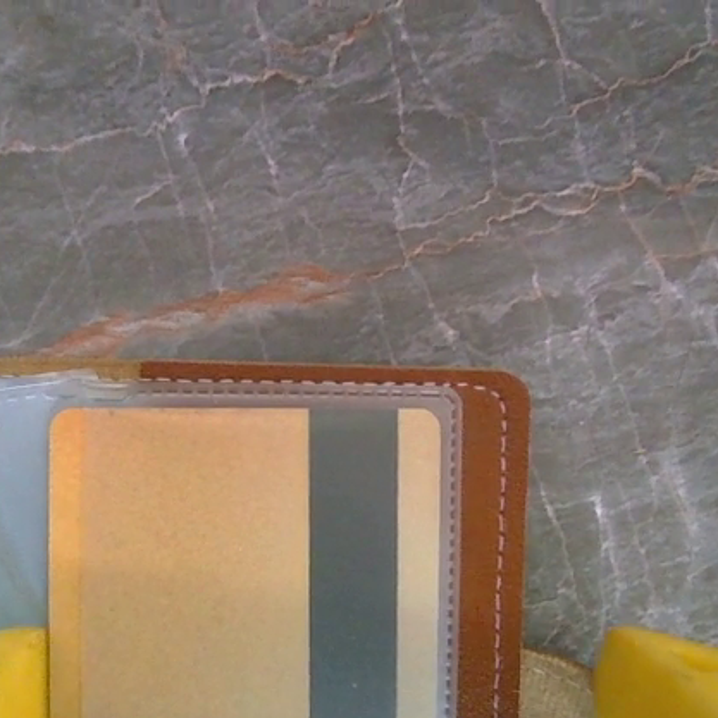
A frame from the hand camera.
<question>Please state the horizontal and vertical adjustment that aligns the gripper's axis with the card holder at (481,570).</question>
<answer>The horizontal and vertical correction to target the card holder at (481,570) is 0.9 inches to the right and 0.3 inches up.</answer>
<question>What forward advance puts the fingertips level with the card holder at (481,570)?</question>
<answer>In the gripper's forward direction, the gap from the tips to the card holder at (481,570) measures 0.4 inches.</answer>
